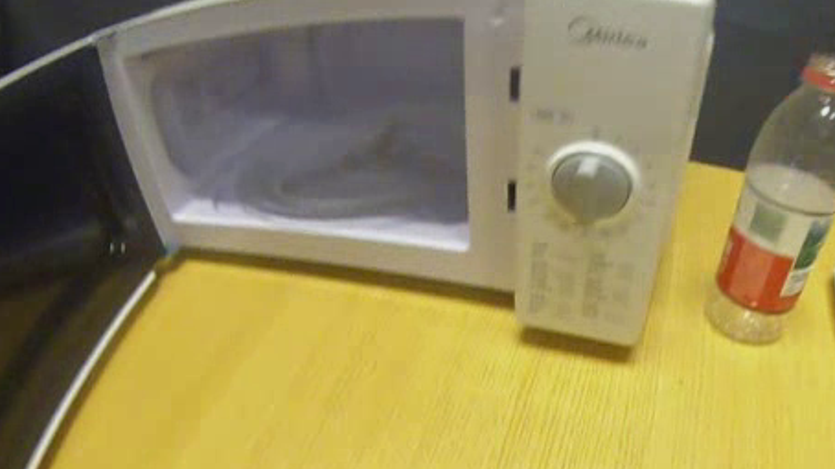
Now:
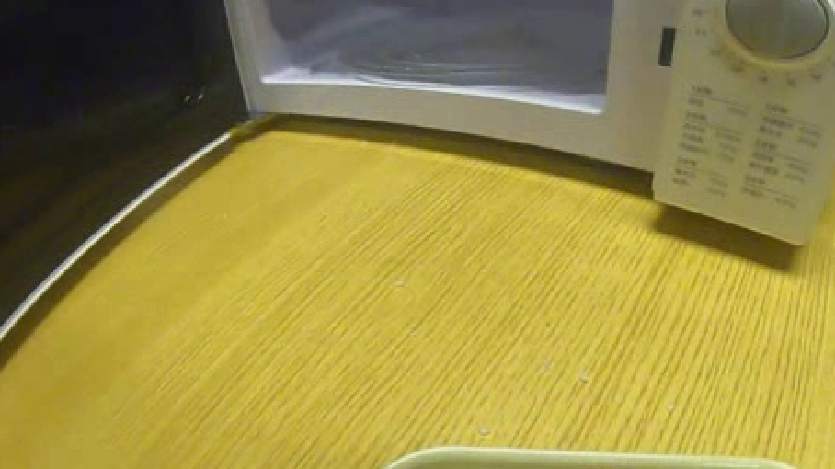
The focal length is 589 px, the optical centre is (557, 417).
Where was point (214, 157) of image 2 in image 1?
[147, 297]
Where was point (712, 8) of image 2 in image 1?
[541, 181]
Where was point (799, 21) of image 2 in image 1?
[607, 188]
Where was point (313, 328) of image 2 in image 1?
[284, 466]
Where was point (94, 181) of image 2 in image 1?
[56, 343]
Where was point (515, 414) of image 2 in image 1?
out of view
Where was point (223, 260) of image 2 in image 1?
[190, 408]
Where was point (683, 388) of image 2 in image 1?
out of view
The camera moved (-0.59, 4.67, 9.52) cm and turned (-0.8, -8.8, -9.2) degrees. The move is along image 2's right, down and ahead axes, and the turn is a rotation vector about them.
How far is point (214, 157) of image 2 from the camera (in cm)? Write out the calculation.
Same point in image 1: (147, 297)
Lens distortion: too large to triangulate
Estimated depth ~ 32.6 cm
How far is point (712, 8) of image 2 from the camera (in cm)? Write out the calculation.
Same point in image 1: (541, 181)
Lens distortion: too large to triangulate
Estimated depth ~ 16.7 cm
